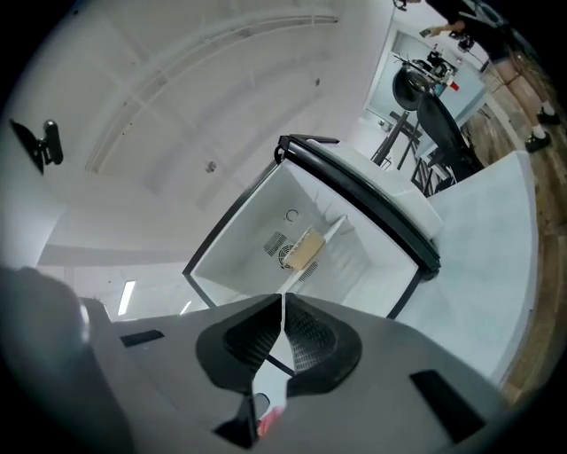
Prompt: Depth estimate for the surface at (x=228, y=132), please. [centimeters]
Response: It's roughly 210.0 centimeters from the lens.

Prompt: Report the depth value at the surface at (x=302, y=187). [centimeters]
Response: Its depth is about 34.0 centimeters.

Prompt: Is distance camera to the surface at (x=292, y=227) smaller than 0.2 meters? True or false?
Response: False.

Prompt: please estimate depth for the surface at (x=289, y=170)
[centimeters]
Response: Looks like 31.0 centimeters.

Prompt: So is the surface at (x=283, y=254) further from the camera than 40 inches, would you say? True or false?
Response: False.

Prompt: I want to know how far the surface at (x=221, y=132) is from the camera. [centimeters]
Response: 200.0 centimeters from the camera.

